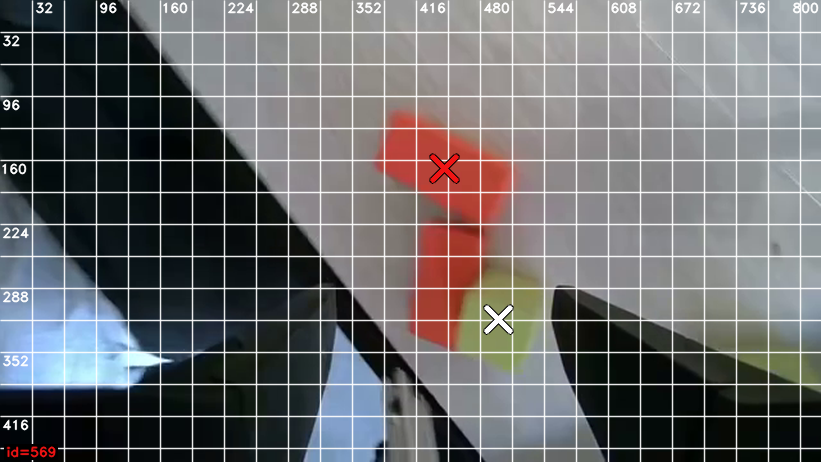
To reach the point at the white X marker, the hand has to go right.
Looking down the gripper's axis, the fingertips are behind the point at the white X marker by 59 mm.
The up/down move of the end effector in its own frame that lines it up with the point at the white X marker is 44 mm down.
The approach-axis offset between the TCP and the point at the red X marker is 91 mm.
